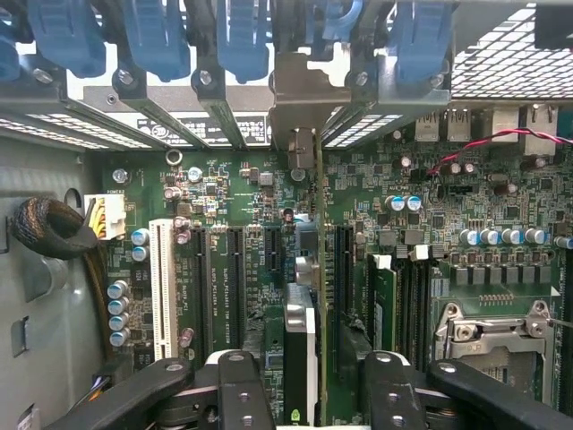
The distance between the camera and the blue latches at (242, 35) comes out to three inches.
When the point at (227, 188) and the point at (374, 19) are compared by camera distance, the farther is the point at (227, 188).
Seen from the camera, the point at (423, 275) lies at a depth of eight inches.
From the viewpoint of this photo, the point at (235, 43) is three inches away.
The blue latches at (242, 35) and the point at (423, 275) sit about seven inches from each other.
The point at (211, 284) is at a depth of eight inches.
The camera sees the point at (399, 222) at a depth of eight inches.
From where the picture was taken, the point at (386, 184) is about eight inches away.
